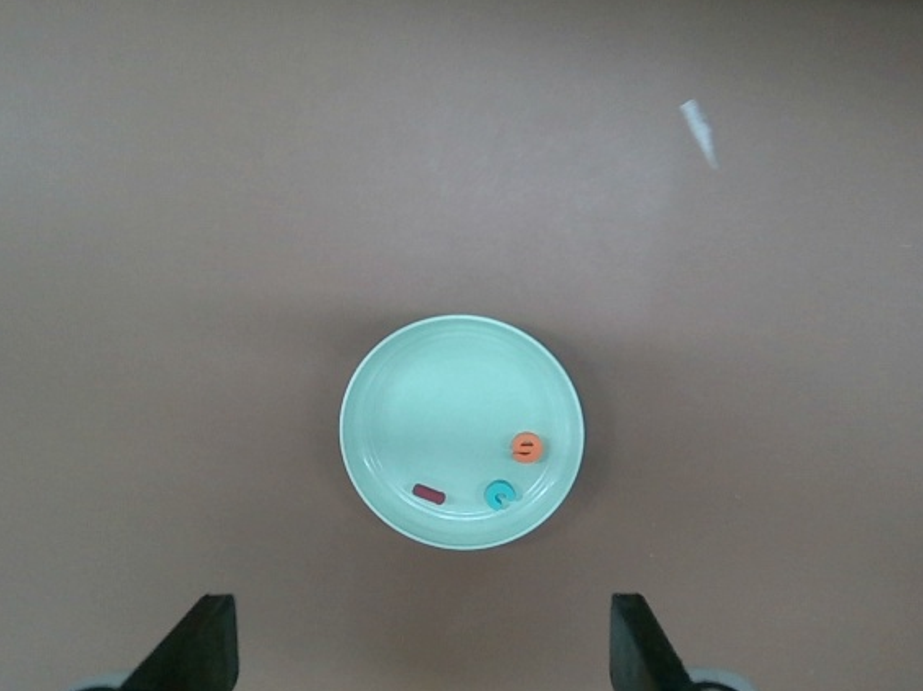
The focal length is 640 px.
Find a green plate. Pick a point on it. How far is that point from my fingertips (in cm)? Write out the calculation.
Where the fingertips would meet: pixel (426, 607), depth: about 16.4 cm
Green plate: pixel (440, 397), depth: about 53.2 cm
Forward = object depth - fingertip depth = 53.2 - 16.4 = 36.8 cm
Right of the fingertips: about -1.1 cm
Down from the fingertips: about -3.7 cm
Distance = sqrt(forward^2 + right^2 + down^2) = sqrt(36.8^2 + (-1.1)^2 + (-3.7)^2) = 37.0 cm
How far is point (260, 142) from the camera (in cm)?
50.4
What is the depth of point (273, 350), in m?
0.538
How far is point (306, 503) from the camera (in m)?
0.564
